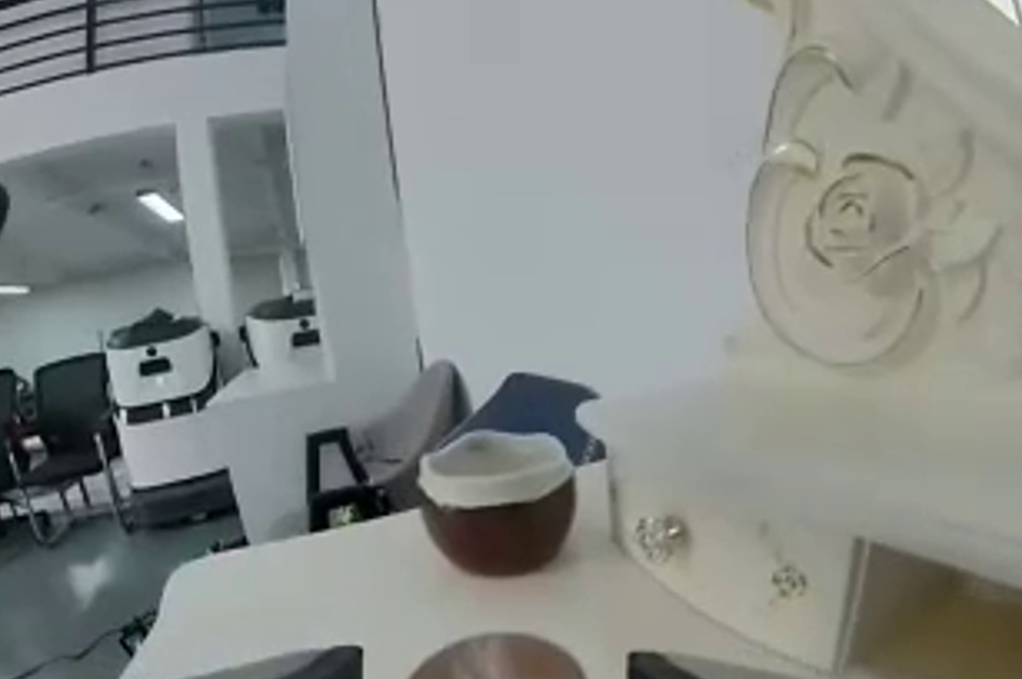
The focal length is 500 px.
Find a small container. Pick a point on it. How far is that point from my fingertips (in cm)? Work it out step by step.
Where the fingertips would meet: at (466, 631), depth ≈ 10.7 cm
Small container: at (501, 497), depth ≈ 26.9 cm
Ahead = object depth - fingertip depth = 26.9 - 10.7 = 16.2 cm
Right of the fingertips ≈ 0.9 cm
Down from the fingertips ≈ 0.2 cm
Straight-line distance = sqrt(ahead^2 + right^2 + down^2) = sqrt(16.2^2 + 0.9^2 + 0.2^2) = 16.2 cm
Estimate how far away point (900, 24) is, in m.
0.160
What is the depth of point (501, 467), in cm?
30.3
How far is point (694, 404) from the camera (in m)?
0.301
